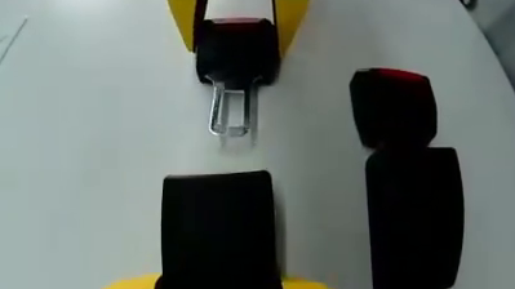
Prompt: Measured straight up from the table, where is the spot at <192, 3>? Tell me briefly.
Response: The spot at <192, 3> is 39 millimetres above the table.

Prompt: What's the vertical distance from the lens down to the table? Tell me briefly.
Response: The lens's height over the table is 139 millimetres.

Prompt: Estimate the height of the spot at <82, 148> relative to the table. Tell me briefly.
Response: The spot at <82, 148> is 0 millimetres above the table.

